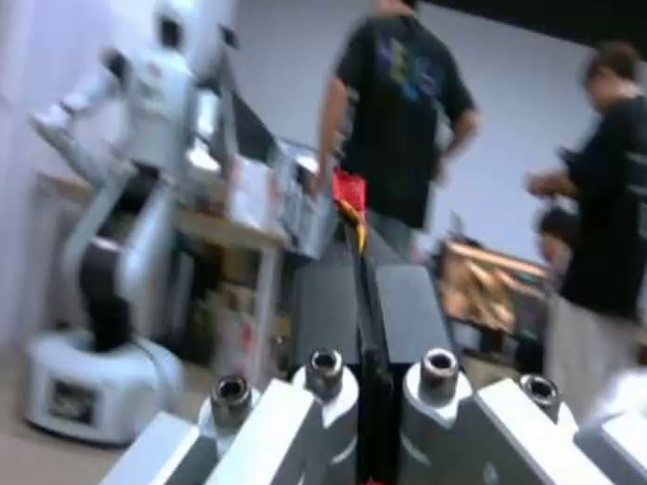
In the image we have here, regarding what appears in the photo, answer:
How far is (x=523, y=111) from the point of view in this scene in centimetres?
411.8

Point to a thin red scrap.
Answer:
[348, 190]

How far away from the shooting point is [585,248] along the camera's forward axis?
1.73m

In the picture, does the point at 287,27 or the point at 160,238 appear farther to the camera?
the point at 287,27

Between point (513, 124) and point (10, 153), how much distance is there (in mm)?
3753

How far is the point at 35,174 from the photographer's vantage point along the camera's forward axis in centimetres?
210.3

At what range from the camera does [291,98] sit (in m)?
4.37

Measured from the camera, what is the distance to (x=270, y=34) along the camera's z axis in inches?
173.65

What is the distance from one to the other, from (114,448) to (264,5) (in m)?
3.66

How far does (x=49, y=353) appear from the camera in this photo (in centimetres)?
145.8

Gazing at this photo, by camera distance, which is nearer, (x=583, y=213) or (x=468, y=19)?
(x=583, y=213)

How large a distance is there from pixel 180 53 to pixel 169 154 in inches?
13.47

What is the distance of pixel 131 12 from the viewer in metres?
2.72

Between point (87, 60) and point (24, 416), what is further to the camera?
point (87, 60)

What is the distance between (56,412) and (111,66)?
103.6 centimetres

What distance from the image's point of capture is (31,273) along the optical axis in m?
2.18

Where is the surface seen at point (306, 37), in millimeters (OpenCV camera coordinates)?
(-163, -1449, 4371)

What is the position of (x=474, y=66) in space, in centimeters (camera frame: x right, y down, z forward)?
(135.1, -118.0, 413.9)
